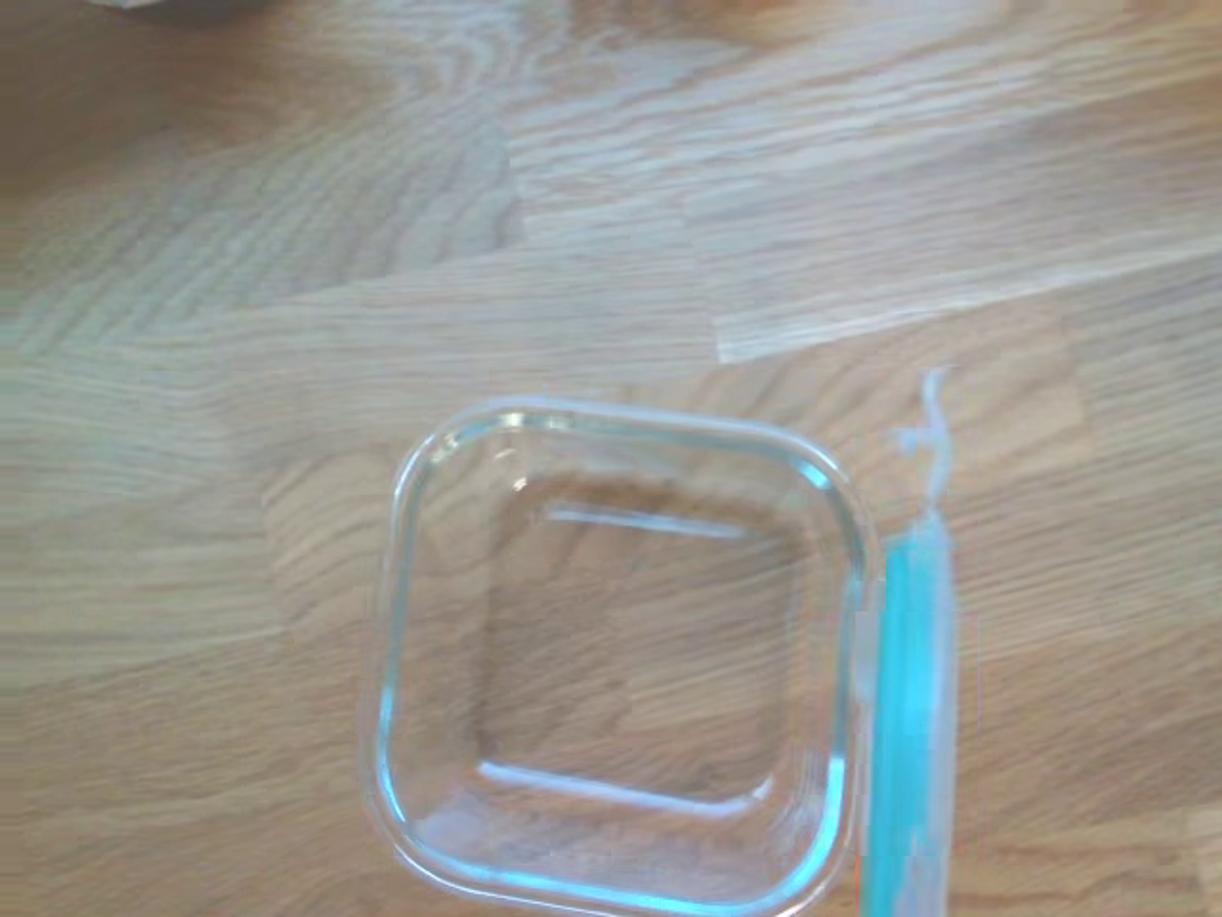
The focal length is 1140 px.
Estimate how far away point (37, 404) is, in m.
0.367
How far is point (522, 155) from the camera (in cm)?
35.6
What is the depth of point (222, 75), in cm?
36.7
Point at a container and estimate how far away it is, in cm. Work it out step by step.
Pixel: (617, 715)
Endpoints: (376, 636), (878, 687)
Apparent span = sqrt((878 - 376)^2 + (687 - 636)^2) = 505 px
Physical span: about 15.2 cm
Depth = focal length * physical span / apparent span = 1140 * 15.2 / 505 = 34.3 cm
